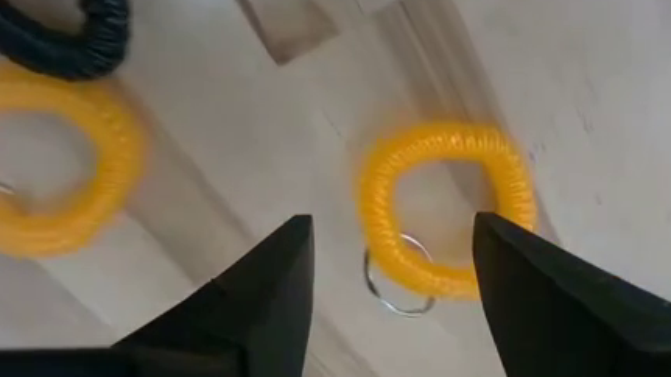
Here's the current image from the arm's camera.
**Could a small rightward step, from the camera's view, help line the gripper up with the black spring keychain at x=75, y=56?**
No

**Suppose the image is cut down the middle and the two halves trade places. Would the black spring keychain at x=75, y=56 then sit in the left-hand half?**
No

**In the camera's view, shifting the gripper which way, left or right, would widen the sideways gap to the orange spring keychain at x=0, y=89?**
Right

